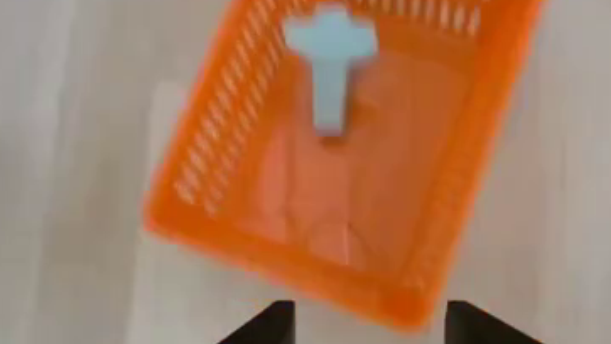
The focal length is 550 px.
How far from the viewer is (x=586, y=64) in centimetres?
26.0

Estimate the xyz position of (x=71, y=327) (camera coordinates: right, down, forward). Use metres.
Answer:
(-0.112, 0.074, 0.256)

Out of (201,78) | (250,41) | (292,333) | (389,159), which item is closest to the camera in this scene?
(292,333)

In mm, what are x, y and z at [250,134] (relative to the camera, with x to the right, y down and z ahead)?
(-26, -17, 262)

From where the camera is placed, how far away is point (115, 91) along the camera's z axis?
28.3 cm

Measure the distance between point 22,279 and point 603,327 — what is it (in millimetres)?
272

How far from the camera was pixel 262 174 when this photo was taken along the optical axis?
26.4cm

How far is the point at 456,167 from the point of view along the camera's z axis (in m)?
0.23

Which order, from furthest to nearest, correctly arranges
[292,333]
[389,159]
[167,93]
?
[167,93] > [389,159] > [292,333]

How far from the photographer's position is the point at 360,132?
263 millimetres

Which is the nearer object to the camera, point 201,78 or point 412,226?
point 201,78

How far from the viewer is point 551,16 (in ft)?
0.88

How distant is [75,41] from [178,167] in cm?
12.5

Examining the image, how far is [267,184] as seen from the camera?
262 millimetres

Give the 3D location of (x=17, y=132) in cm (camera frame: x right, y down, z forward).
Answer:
(-14.6, -2.0, 28.3)

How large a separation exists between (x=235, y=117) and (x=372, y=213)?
0.248ft

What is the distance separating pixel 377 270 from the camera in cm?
24.7

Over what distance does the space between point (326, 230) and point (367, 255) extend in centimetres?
2.2

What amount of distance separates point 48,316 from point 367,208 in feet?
0.53

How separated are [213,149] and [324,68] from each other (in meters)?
0.06

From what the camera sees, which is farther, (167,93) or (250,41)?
(167,93)

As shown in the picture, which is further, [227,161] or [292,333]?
[227,161]

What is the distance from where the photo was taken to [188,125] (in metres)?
0.21
